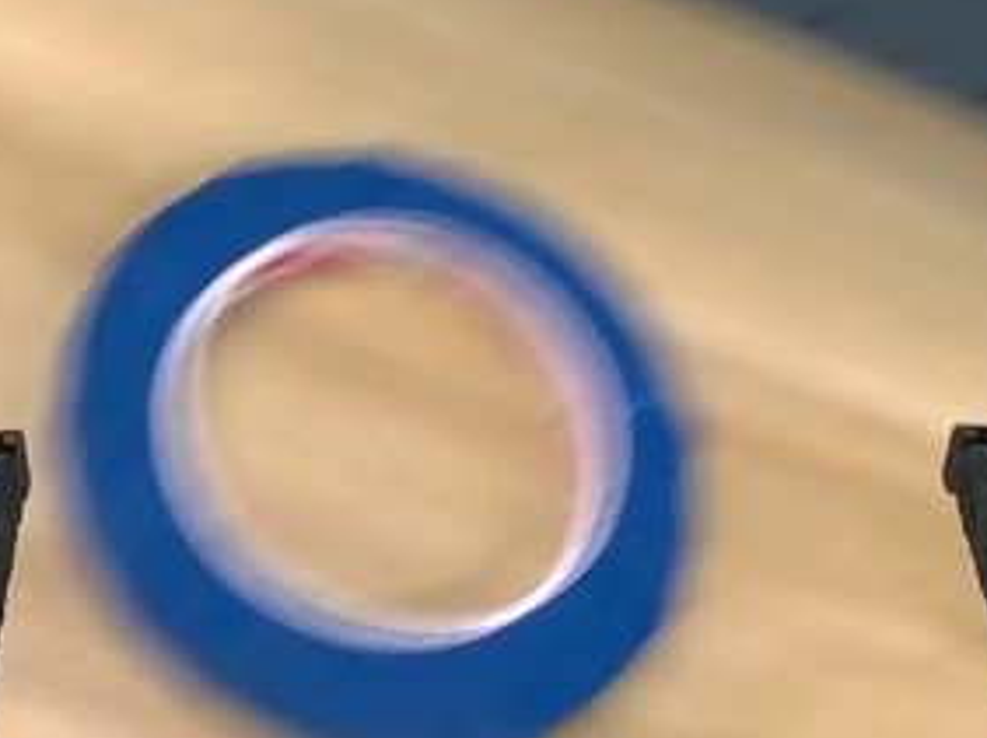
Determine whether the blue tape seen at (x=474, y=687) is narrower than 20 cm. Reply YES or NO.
YES
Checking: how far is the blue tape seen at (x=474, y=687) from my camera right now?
About 23.0 cm from the camera.
